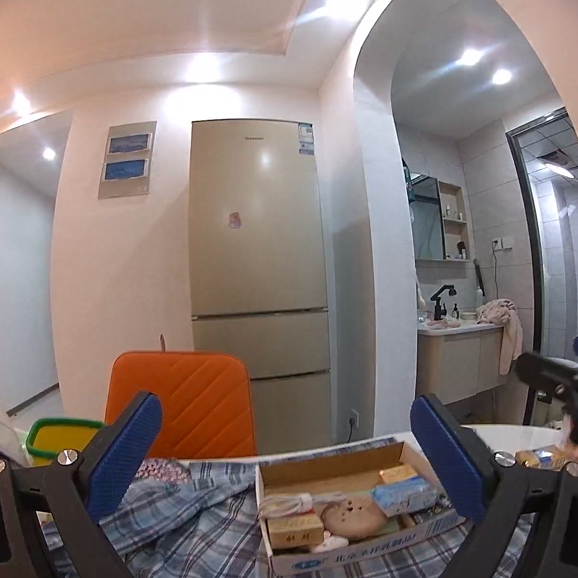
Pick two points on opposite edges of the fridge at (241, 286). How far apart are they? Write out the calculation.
True size ≈ 51.4 cm
Edge pixels: (190, 289), (325, 282)
Size in pixels = √((325 - 190)² + (289 - 282)²) = 135 px
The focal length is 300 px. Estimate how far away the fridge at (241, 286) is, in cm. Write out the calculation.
Depth = focal length × true size / size in pixels = 300 × 51.4 / 135 = 114.2 cm
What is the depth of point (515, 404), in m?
1.540
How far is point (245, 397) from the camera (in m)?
0.563
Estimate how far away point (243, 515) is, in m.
0.320
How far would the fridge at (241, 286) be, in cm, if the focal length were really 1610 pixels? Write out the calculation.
Depth = focal length × true size / size in pixels = 1610 × 51.4 / 135 = 613.0 cm
